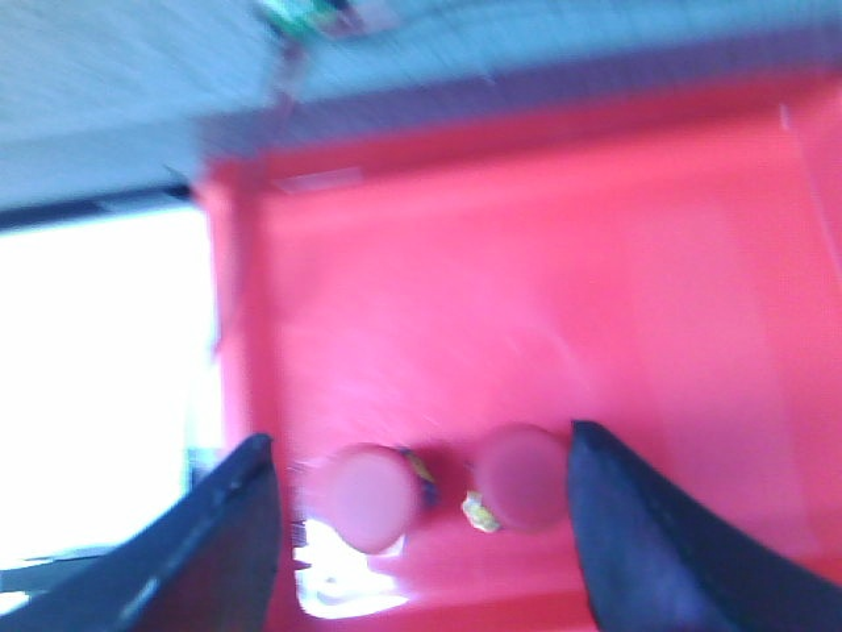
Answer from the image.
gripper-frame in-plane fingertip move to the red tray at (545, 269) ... right: 64 millimetres and down: 29 millimetres
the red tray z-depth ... 331 millimetres
